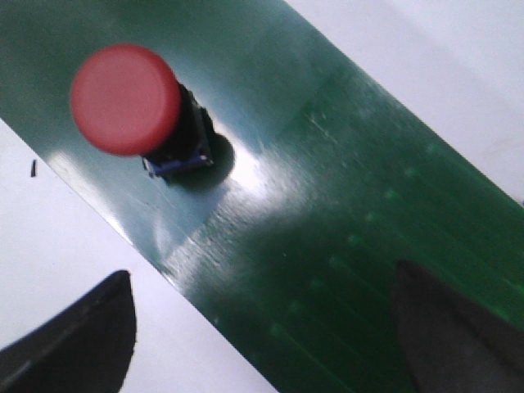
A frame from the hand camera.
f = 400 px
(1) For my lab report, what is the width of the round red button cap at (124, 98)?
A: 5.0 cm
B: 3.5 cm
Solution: B
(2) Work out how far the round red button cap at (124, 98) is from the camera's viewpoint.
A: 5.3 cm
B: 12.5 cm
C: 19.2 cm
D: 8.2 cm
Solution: B
